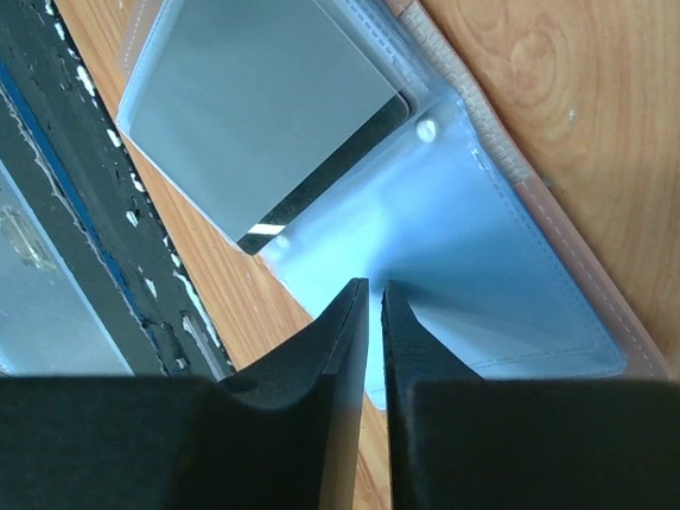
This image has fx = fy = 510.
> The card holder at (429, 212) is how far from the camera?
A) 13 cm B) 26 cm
A
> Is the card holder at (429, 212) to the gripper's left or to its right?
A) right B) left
A
